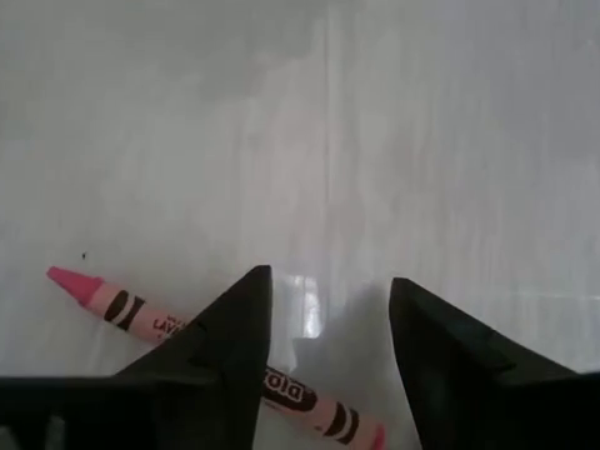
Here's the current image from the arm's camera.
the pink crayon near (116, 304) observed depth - 9.8 cm
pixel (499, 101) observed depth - 14.6 cm
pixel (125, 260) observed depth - 10.4 cm
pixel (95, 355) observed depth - 9.9 cm
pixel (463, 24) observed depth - 15.3 cm
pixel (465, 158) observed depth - 13.5 cm
